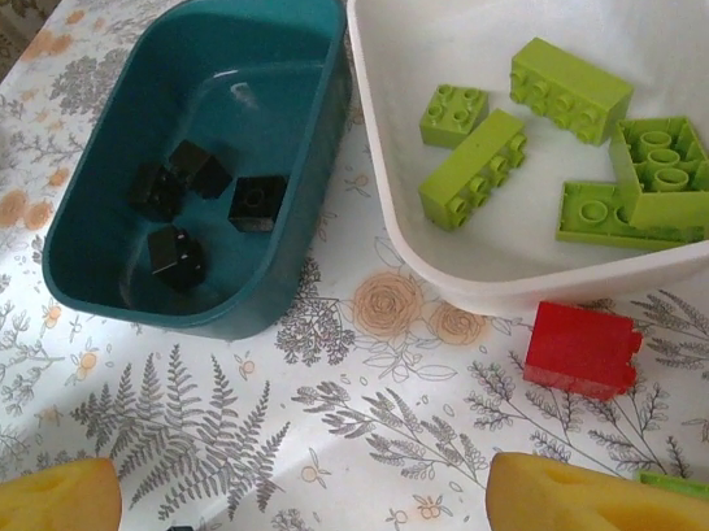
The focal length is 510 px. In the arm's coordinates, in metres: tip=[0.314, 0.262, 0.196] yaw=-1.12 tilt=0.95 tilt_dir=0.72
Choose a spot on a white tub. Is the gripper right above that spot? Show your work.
White tub: pixel (425, 33)
Where the gripper would land: (430, 517)
Offset right in the picture: about 0.038 m
Offset up in the picture: about 0.306 m
Picture right, in the arm's axes = (cos(yaw), sin(yaw)) = (cos(-1.12), sin(-1.12)) = (0.436, -0.900)
Picture up, in the arm's axes = (-sin(yaw), cos(yaw)) = (0.900, 0.436)
Move = offset right * picture right + offset up * picture up = 0.038 * (0.436, -0.900) + 0.306 * (0.900, 0.436) = (0.292, 0.099) m
Target = tip + move = (0.314, 0.262) + (0.292, 0.099) = (0.606, 0.361) m
Length of the move = sqrt(0.292^2 + 0.099^2) = 0.308 m
Lined up (within 0.02 m)? 0.308 >= 0.02, so no
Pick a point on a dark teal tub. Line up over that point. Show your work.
Dark teal tub: pixel (239, 72)
Where the gripper would land: (430, 517)
Offset right in the picture: about -0.106 m
Offset up in the picture: about 0.328 m
Picture right, in the arm's axes = (cos(yaw), sin(yaw)) = (cos(-1.12), sin(-1.12)) = (0.436, -0.900)
Picture up, in the arm's axes = (-sin(yaw), cos(yaw)) = (0.900, 0.436)
Move = offset right * picture right + offset up * picture up = -0.106 * (0.436, -0.900) + 0.328 * (0.900, 0.436) = (0.249, 0.238) m
Target = tip + move = (0.314, 0.262) + (0.249, 0.238) = (0.563, 0.500) m
Length of the move = sqrt(0.249^2 + 0.238^2) = 0.344 m
Already lined up (within 0.02 m)? 0.344 >= 0.02, so no
